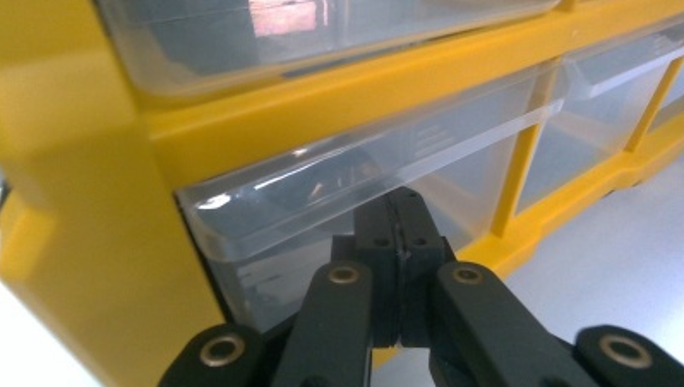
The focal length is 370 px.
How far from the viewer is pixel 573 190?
188 millimetres

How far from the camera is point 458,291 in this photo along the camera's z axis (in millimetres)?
68

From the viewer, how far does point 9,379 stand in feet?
0.492

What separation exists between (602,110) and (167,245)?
199 mm

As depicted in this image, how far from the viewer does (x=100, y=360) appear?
0.069m

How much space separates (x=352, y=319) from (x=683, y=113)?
1.006 ft

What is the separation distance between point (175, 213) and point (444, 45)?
0.228 feet

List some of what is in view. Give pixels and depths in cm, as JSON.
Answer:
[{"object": "yellow drawer organizer", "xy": [88, 160], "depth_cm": 5.2}]

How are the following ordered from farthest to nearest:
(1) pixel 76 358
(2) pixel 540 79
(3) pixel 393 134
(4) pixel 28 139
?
(2) pixel 540 79, (3) pixel 393 134, (1) pixel 76 358, (4) pixel 28 139

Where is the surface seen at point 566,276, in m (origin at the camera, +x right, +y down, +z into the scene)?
(0.108, 0.040, 0.175)

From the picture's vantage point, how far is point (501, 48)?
0.095 m

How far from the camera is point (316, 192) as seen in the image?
0.082 metres

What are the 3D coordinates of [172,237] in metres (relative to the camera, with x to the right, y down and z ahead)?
(-0.029, 0.008, 0.064)

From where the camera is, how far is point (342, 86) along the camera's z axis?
0.074 metres

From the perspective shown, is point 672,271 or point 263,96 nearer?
point 263,96

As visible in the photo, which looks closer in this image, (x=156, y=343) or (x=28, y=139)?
(x=28, y=139)

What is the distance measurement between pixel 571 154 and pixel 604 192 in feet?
0.138

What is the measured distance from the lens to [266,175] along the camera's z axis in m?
0.075
